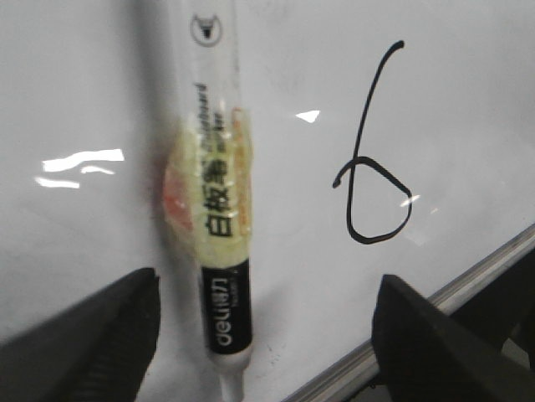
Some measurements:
Q: Need to align with the marker at (206, 188): what's my horizontal and vertical correction (mm)? Leave out the unit. Use signs: + is right and down.
A: (-15, -34)
